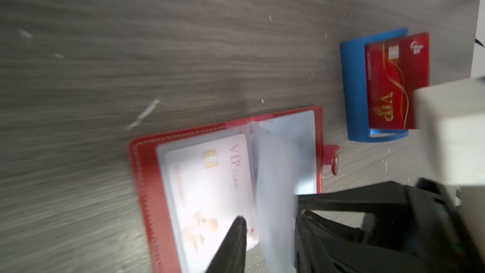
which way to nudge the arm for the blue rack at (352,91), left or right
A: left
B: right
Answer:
B
